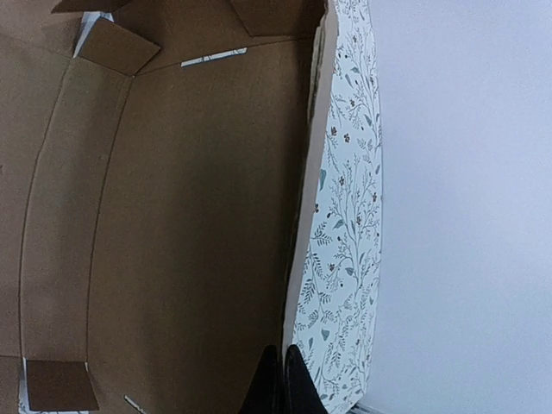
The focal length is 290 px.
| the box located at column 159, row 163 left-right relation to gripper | Left. |
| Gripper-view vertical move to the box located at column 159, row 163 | Up. |
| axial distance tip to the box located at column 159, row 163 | 110 millimeters. |
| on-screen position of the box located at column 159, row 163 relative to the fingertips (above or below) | Above. |
